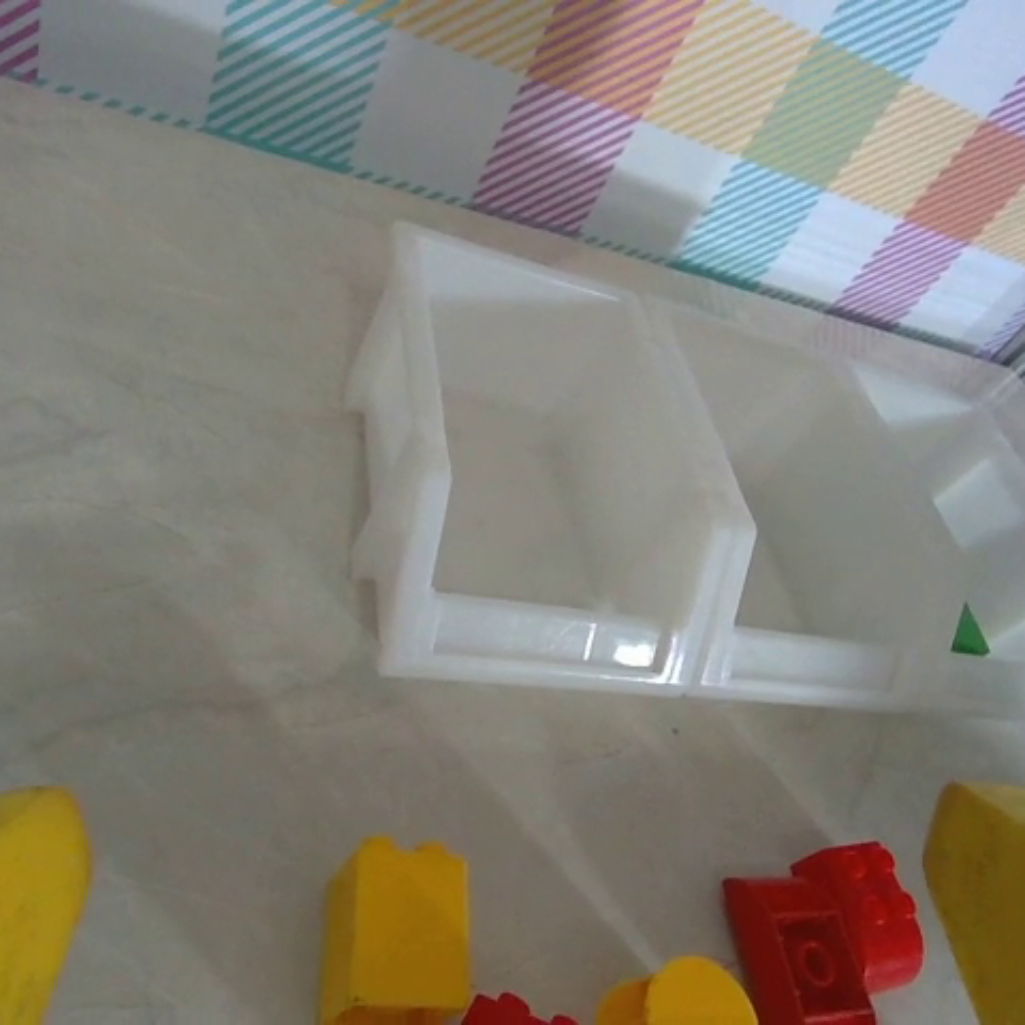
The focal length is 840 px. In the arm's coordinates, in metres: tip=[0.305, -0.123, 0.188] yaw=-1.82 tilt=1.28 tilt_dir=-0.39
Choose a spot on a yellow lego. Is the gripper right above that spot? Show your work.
Yellow lego: pixel (393, 927)
Where the gripper would land: below the picture
Gap right in the picture ~ 0.033 m
Gap up in the picture ~ 0.037 m
Picture right, in the arm's axes = (cos(yaw), sin(yaw)) = (cos(-1.82), sin(-1.82)) = (-0.247, -0.969)
Picture up, in the arm's axes = (-sin(yaw), cos(yaw)) = (0.969, -0.247)
Move = gap right * picture right + gap up * picture up = 0.033 * (-0.247, -0.969) + 0.037 * (0.969, -0.247) = (0.028, -0.041) m
Target = tip + move = (0.305, -0.123) + (0.028, -0.041) = (0.333, -0.164) m
Distance to move = sqrt(0.028**2 + (-0.041)**2) = 0.050 m
Lined up (within 0.02 m)? 0.050 >= 0.02, so no
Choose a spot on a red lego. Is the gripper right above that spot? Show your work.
Red lego: pixel (818, 942)
Where the gripper would land: below the picture
Gap right in the picture ~ 0.190 m
Gap up in the picture ~ 0.058 m
Picture right, in the arm's axes = (cos(yaw), sin(yaw)) = (cos(-1.82), sin(-1.82)) = (-0.247, -0.969)
Picture up, in the arm's axes = (-sin(yaw), cos(yaw)) = (0.969, -0.247)
Move = gap right * picture right + gap up * picture up = 0.190 * (-0.247, -0.969) + 0.058 * (0.969, -0.247) = (0.009, -0.198) m
Target = tip + move = (0.305, -0.123) + (0.009, -0.198) = (0.314, -0.321) m
Distance to move = sqrt(0.009**2 + (-0.198)**2) = 0.198 m
Lined up (within 0.02 m)? 0.198 >= 0.02, so no
